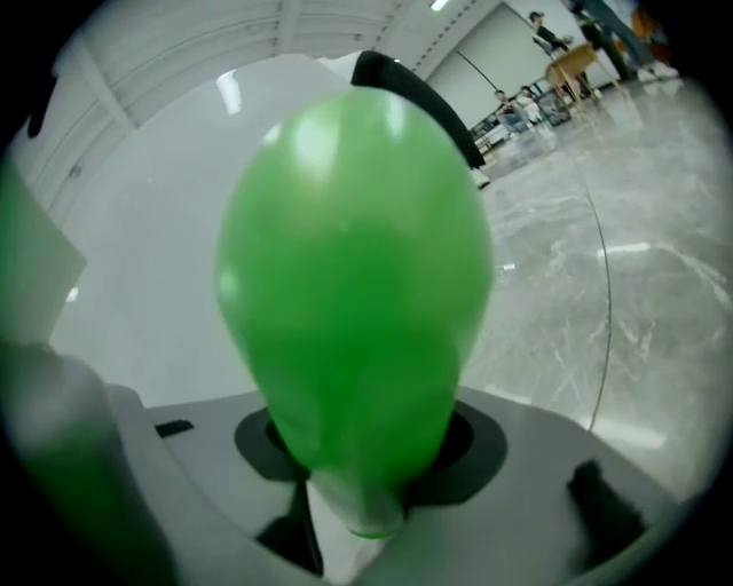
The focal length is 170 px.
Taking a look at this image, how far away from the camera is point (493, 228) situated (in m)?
0.320

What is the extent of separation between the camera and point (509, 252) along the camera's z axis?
0.746ft

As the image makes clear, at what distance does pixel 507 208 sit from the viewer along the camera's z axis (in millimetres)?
329

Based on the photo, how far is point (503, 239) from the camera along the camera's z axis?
0.263 meters

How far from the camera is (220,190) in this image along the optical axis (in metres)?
0.372

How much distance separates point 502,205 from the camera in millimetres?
367

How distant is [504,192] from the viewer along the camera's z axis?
0.421 meters

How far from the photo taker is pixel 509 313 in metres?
0.160
